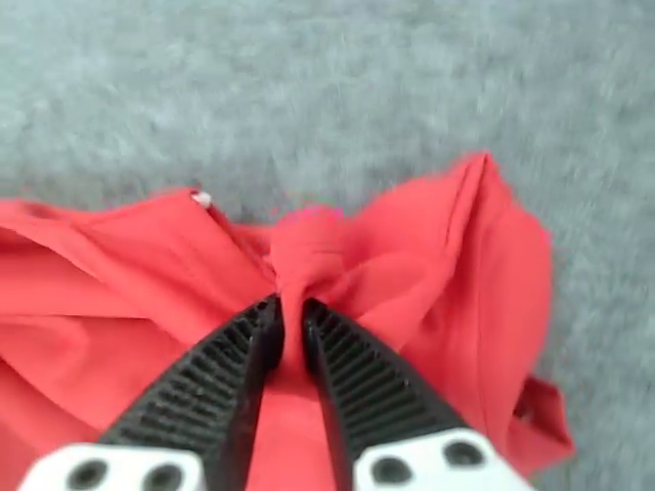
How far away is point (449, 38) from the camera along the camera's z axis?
0.555 ft

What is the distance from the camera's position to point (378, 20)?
16.9 cm

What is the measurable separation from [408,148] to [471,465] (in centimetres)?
12.3

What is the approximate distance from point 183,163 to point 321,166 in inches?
2.13

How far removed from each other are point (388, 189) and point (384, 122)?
25 millimetres

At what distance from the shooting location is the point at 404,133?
17.6cm

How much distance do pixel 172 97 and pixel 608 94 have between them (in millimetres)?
161

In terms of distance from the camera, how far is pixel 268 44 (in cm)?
17.3

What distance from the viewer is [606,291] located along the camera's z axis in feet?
0.60

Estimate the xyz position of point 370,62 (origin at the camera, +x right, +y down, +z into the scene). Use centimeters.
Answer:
(1.8, -6.5, 17.2)

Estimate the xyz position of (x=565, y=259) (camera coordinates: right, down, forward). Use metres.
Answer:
(0.094, 0.007, 0.181)

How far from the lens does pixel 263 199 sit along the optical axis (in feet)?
0.60

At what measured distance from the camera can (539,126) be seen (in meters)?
0.17

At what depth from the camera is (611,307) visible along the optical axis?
183mm

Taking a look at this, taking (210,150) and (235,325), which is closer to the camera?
(235,325)

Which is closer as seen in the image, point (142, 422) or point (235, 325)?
point (142, 422)

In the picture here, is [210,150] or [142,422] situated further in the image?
[210,150]

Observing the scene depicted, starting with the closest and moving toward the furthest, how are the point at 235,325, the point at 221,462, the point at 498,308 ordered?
the point at 221,462 < the point at 235,325 < the point at 498,308

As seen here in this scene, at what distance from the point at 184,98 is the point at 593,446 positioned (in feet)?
0.71

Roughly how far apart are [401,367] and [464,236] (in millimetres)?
72

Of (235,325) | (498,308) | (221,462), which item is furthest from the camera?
(498,308)

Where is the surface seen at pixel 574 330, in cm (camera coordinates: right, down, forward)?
(10.0, 3.6, 18.5)

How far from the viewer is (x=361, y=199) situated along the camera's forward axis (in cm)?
18.1
